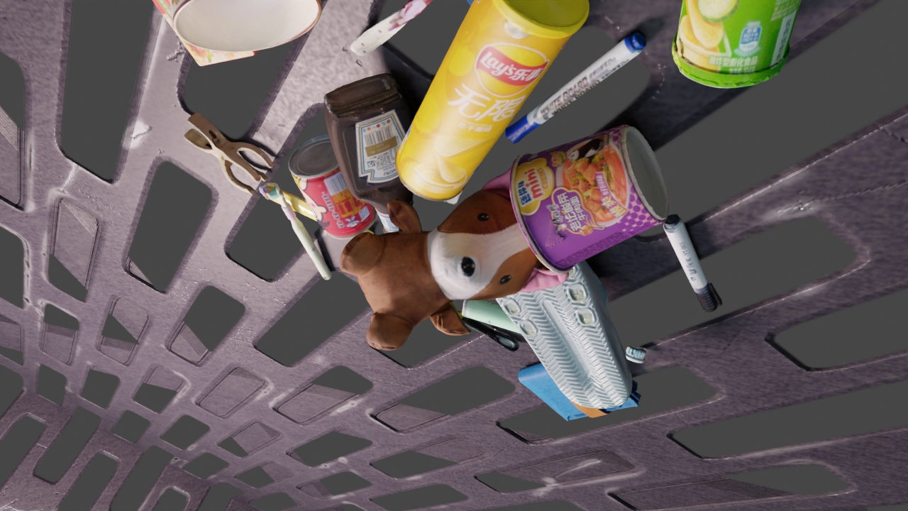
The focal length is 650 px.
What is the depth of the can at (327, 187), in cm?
67.6
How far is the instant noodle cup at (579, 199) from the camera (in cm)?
53.9
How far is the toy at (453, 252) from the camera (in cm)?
60.7
